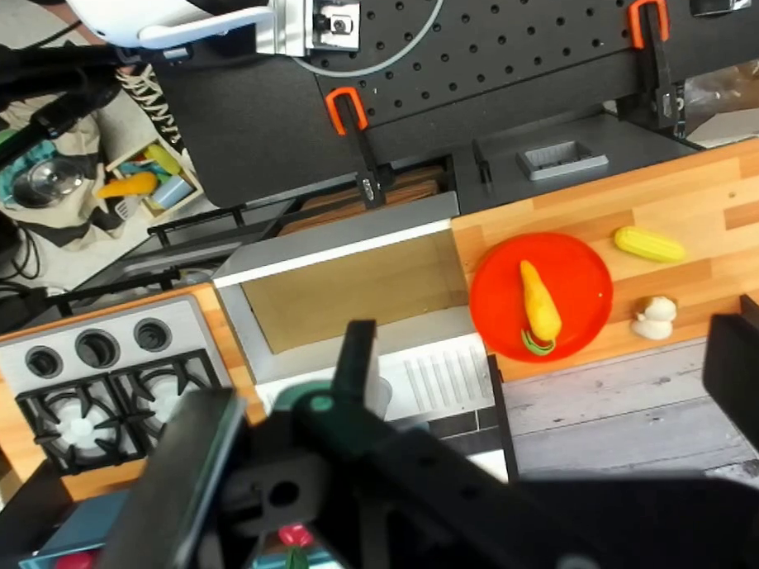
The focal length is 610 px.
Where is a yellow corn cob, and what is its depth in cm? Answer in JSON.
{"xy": [648, 245], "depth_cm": 74.9}
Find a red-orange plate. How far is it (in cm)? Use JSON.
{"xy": [496, 296], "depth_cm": 78.9}
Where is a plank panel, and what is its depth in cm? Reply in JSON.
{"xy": [632, 411], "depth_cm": 73.3}
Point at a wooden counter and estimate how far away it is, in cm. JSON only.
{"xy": [705, 215], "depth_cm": 76.3}
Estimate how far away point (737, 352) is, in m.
0.146
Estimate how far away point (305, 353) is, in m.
0.932
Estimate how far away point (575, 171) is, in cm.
82.0
